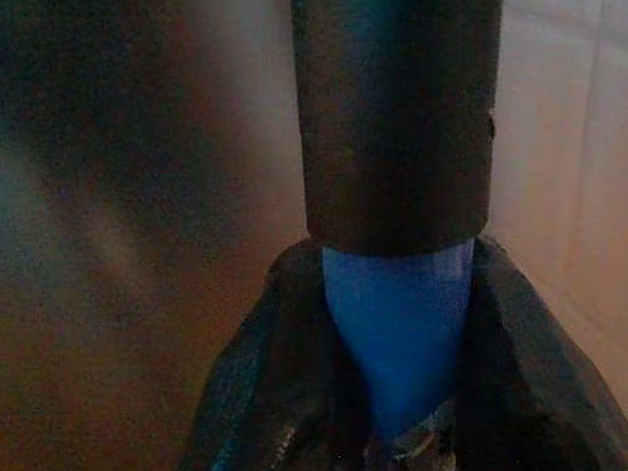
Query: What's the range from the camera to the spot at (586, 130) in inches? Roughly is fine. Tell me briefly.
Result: It's 12 inches away.
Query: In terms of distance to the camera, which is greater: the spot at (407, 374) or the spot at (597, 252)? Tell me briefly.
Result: The spot at (597, 252), I'd say.
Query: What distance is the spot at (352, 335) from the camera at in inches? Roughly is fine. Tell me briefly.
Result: 3 inches from the camera.
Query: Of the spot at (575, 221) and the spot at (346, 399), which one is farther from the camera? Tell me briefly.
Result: The spot at (575, 221) is the farther one.
